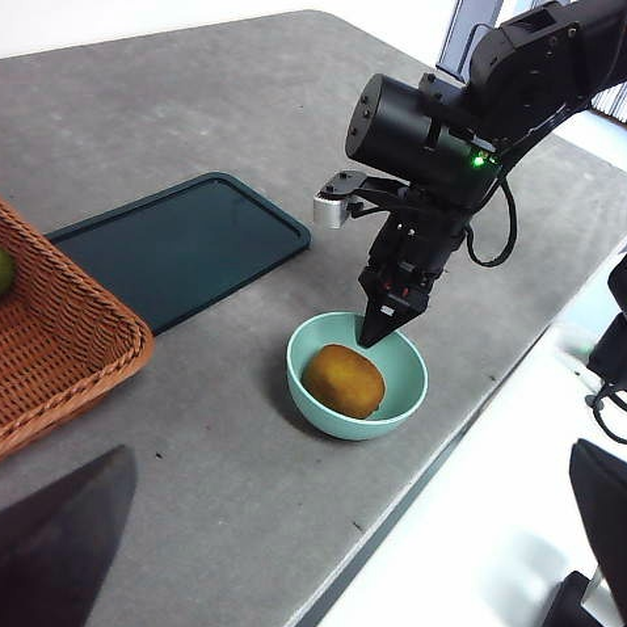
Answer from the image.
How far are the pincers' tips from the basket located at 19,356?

44.1 cm.

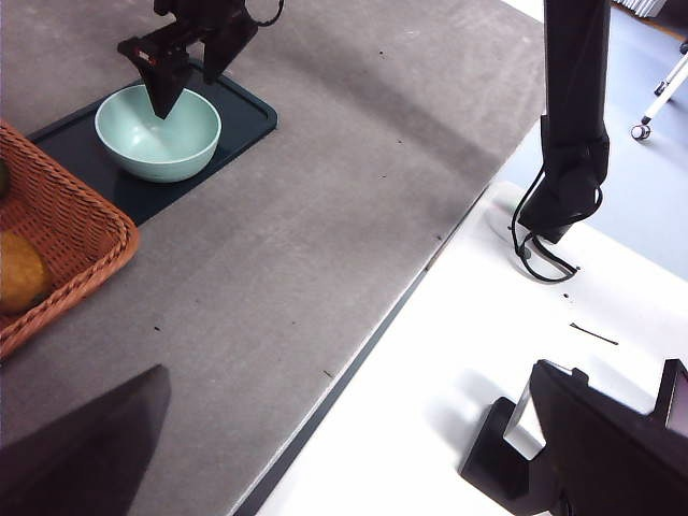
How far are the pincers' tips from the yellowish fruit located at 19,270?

37.1 cm.

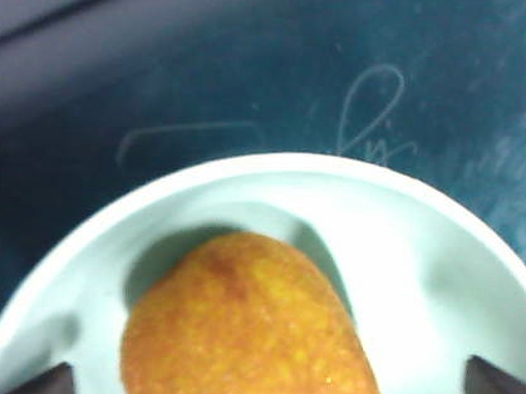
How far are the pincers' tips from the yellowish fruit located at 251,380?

0.6 cm.

